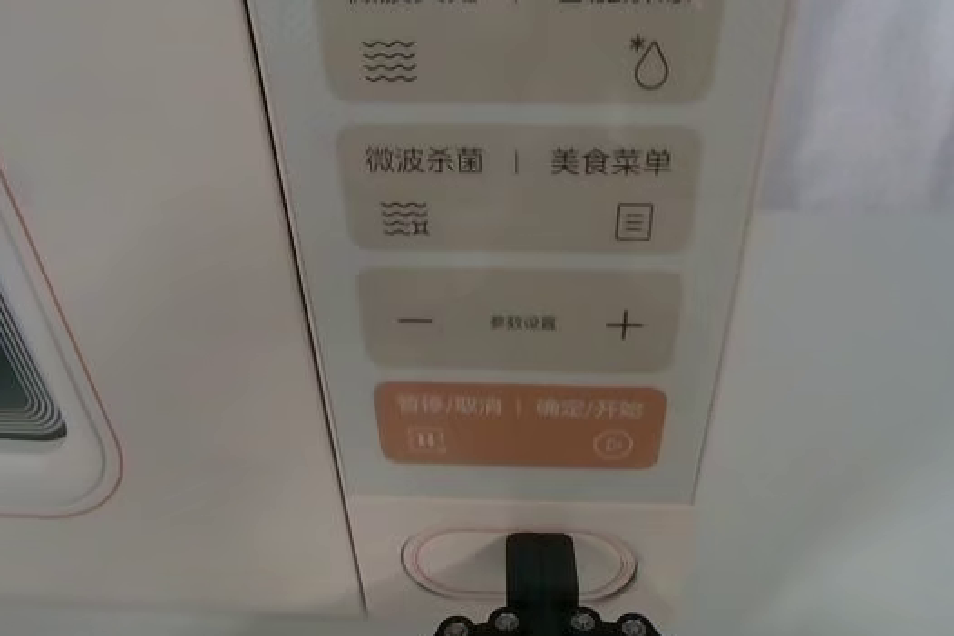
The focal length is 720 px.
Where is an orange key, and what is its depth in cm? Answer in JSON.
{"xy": [521, 426], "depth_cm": 14.7}
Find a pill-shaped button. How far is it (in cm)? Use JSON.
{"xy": [452, 558], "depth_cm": 17.4}
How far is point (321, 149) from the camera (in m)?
0.12
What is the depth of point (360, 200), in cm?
12.0
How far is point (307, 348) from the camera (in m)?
0.14
